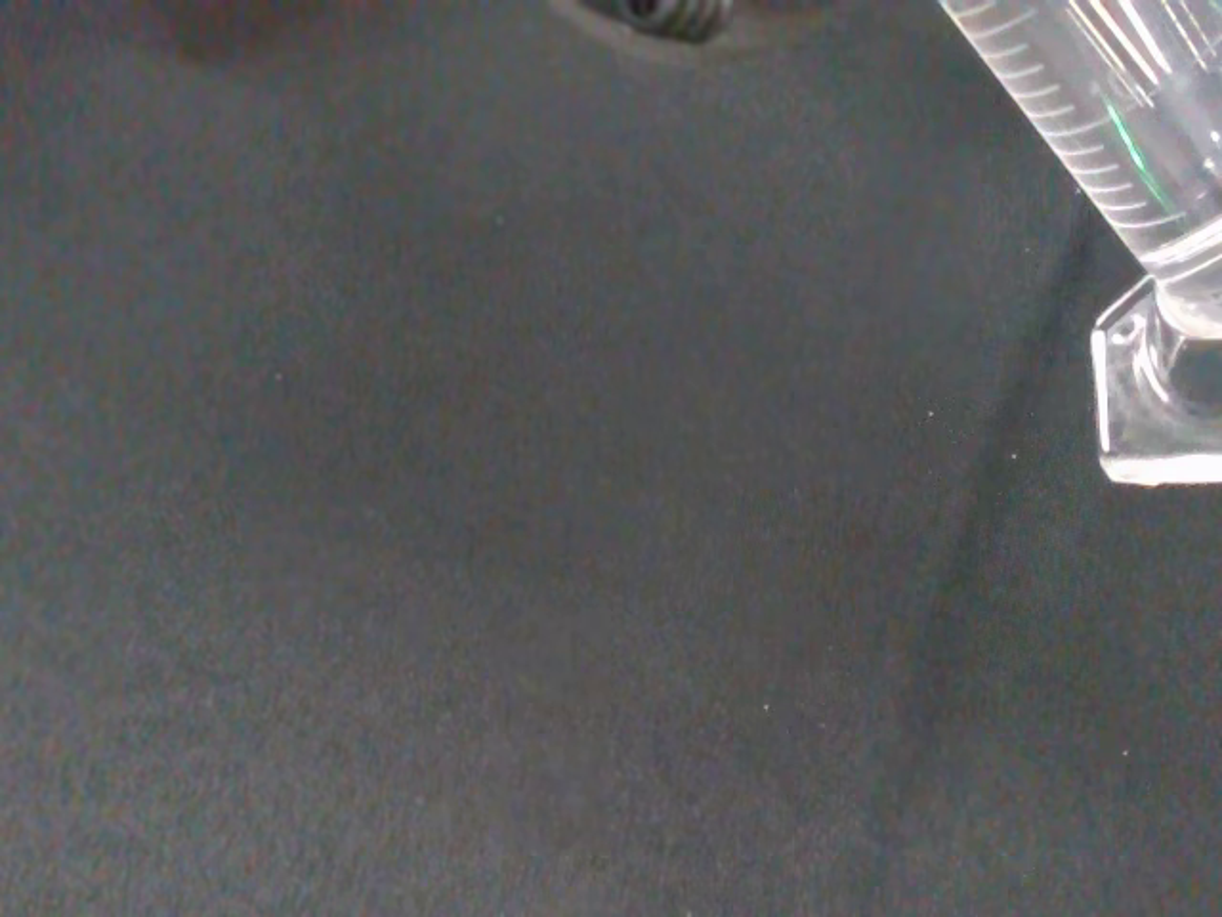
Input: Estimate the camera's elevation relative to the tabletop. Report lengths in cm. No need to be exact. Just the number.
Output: 24
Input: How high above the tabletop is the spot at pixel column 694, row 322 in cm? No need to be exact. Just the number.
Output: 0
